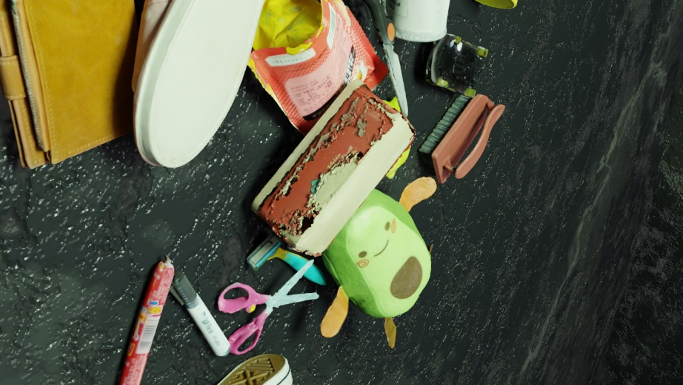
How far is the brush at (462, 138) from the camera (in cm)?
96.0
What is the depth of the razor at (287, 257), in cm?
75.0
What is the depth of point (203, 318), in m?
0.651
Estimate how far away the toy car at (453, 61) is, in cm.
89.9
